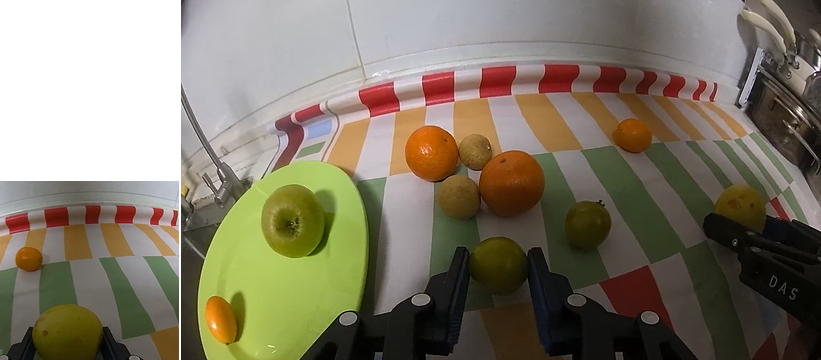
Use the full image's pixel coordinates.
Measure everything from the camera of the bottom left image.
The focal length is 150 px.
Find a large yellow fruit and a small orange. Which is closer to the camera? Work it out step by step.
Large yellow fruit: at (67, 336), depth ≈ 7.9 cm
Small orange: at (29, 262), depth ≈ 17.9 cm
Comparison: 7.9 < 17.9
Closer: large yellow fruit
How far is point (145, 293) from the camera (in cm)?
15.6
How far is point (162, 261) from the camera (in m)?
0.191
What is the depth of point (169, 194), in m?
0.232
